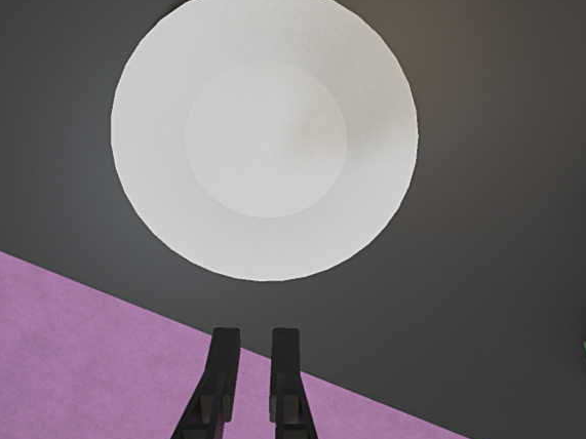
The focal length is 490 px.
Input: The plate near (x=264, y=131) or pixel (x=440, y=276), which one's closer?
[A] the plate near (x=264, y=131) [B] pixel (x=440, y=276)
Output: [A]
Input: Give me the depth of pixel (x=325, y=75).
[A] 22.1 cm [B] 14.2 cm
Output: [A]
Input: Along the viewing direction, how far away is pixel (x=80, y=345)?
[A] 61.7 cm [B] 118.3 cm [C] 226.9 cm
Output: [B]
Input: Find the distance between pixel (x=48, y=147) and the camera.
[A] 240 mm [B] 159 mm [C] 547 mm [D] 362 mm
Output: [A]
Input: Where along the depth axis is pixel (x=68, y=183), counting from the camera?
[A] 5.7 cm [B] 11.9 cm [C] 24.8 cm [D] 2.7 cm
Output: [C]
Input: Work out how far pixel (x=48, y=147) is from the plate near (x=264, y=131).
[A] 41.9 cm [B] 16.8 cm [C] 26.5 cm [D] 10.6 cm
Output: [D]
